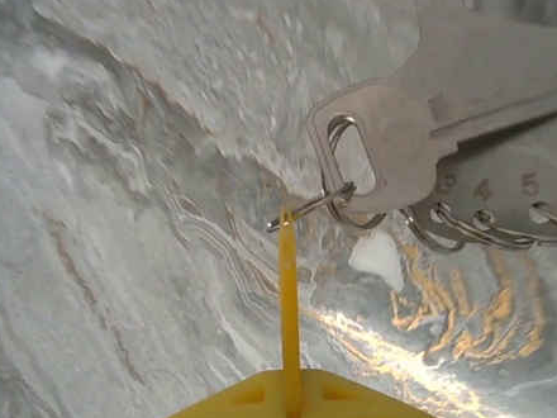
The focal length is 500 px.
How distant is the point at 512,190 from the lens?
125 millimetres

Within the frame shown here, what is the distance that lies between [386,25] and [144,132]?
12.9 cm

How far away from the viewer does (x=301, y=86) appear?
0.18m

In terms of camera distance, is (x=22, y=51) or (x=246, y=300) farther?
(x=22, y=51)

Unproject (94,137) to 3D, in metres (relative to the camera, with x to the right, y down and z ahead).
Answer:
(-0.098, -0.038, 0.265)

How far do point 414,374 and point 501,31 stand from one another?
11.0 cm

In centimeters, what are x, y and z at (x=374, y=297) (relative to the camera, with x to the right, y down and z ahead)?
(3.3, 3.0, 17.1)

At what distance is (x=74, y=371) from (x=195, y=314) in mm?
132

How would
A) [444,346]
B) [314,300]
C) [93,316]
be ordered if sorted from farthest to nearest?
[93,316] > [314,300] > [444,346]

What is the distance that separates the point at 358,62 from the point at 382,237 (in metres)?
0.06

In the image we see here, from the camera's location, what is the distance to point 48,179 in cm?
30.0

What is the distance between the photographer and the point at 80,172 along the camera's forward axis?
0.909ft

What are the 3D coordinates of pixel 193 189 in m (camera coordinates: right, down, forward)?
(-0.038, -0.009, 0.221)

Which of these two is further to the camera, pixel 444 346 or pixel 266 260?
pixel 266 260

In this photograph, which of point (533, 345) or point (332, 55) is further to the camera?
point (332, 55)

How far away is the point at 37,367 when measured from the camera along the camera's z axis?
13.55 inches

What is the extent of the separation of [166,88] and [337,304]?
0.403 feet

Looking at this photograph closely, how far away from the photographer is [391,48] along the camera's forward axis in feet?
0.51

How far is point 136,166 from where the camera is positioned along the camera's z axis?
24.5 centimetres

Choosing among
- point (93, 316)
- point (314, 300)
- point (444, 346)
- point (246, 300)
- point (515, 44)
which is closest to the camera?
point (515, 44)

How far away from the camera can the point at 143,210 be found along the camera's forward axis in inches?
9.67

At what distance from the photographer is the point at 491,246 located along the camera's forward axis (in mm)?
144

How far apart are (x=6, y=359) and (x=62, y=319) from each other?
104mm
